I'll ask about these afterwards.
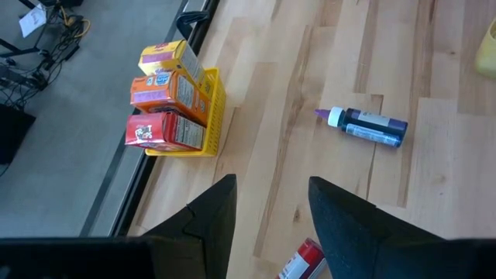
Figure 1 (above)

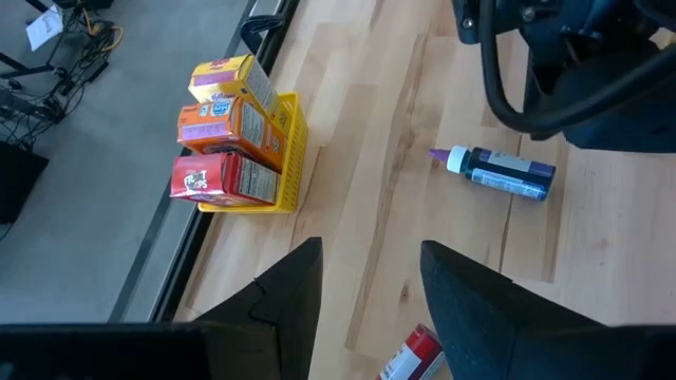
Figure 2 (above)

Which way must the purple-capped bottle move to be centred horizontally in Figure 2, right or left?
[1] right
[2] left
[2]
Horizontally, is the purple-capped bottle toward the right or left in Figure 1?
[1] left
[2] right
[2]
